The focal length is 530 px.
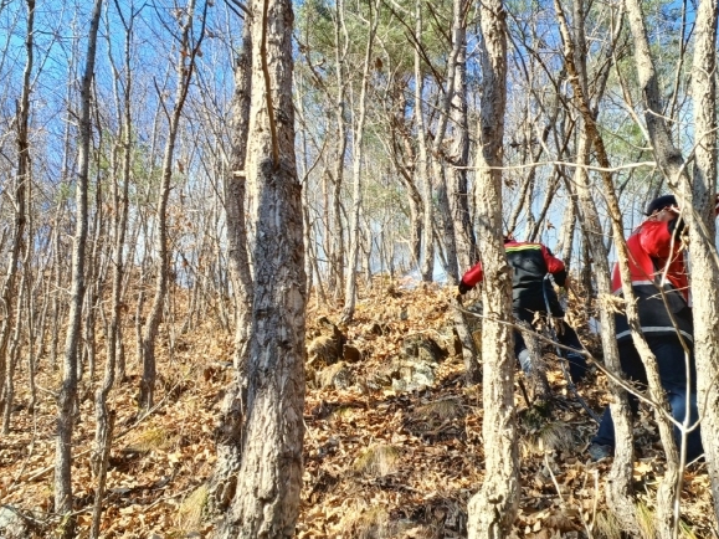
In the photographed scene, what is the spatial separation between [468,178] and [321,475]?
12.9ft

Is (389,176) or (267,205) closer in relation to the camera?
(267,205)

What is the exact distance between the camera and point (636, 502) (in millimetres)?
3066

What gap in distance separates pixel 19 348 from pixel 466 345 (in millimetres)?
6856

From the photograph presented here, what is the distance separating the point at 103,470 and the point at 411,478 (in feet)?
7.95

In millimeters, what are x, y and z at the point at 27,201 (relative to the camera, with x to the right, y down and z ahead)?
(-4235, -872, 6826)

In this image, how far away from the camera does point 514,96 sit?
32.6ft

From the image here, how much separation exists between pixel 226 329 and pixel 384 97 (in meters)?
5.10

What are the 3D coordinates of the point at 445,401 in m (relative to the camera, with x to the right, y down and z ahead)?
(0.81, 1.24, 5.04)

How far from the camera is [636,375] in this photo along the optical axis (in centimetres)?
366

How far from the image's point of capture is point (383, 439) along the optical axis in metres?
4.86

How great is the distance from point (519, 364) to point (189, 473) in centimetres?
340

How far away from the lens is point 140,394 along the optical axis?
7.05 m

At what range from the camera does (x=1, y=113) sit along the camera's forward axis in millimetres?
8554

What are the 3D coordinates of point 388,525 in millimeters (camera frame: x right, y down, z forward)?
(193, 1712, 3612)

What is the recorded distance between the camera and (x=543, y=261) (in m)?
4.62

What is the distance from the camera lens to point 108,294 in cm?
1207

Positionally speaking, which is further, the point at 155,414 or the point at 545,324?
the point at 155,414

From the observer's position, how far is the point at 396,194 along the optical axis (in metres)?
15.2

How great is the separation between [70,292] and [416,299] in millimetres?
4887

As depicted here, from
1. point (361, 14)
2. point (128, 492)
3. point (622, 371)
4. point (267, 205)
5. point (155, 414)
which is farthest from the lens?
point (361, 14)

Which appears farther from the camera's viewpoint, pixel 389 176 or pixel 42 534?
pixel 389 176

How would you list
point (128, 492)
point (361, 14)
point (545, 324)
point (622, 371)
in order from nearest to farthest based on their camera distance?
point (622, 371) → point (545, 324) → point (128, 492) → point (361, 14)
